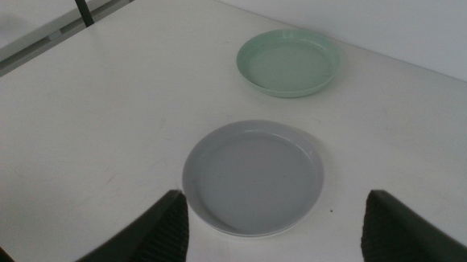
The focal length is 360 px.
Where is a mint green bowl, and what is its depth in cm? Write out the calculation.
Location: (288, 58)
Edge pixels: (237, 63), (339, 63)
Span in pixels = 339 - 237 = 102 px
True span ≈ 17.5 cm
Depth = focal length * true span / span in pixels = 360 * 17.5 / 102 = 61.8 cm
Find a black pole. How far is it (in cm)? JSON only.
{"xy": [81, 6], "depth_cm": 74.6}
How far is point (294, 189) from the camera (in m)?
0.477
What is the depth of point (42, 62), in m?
0.703
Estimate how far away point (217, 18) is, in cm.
76.6
